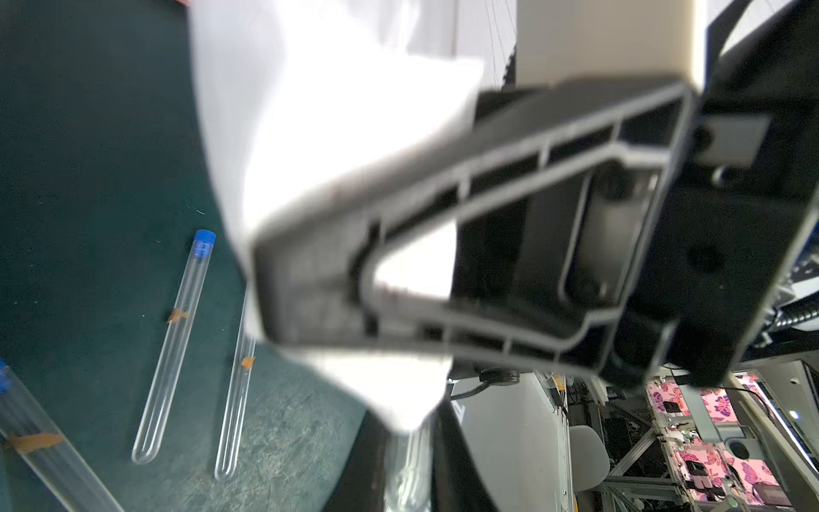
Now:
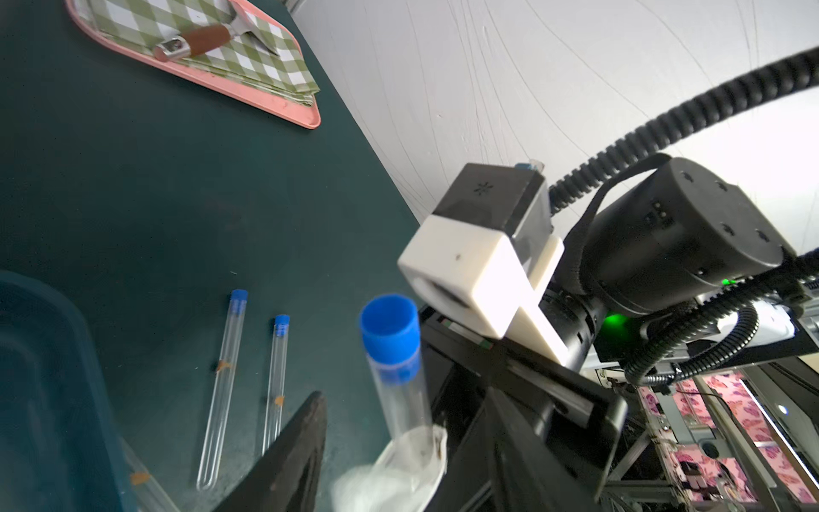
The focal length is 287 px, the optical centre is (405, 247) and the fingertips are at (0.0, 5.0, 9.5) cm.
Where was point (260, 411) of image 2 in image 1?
[224, 373]
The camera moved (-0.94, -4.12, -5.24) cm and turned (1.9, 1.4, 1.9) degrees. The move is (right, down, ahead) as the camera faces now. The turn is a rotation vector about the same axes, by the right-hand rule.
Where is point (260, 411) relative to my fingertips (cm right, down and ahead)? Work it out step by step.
In image 1: (224, 373)
Lens distortion: small
With the camera's turn undone = (224, 373) rotated by (-1.9, -1.4, -1.9) degrees = (216, 393)
Disparity in x = 216 - 260 = -44 px
Pixels from centre = 216 - 405 = -189 px
Depth = (focal length * move right - pixels from centre * move ahead) / disparity = (287 * (-0.94) - (-189) * (-5.24)) / (-44) = (-269.78 - 990.36) / (-44) = -1260.14 / (-44) = 28.6 cm
Right of the camera ≈ -14.4 cm
Down from the camera ≈ 15.3 cm
From the fingertips = (right, down, depth) - fingertips = (-14.4, 15.3, 28.6) - (0.0, 5.0, 9.5) = (-14.4, 10.3, 19.1) cm
Between the fingers? no
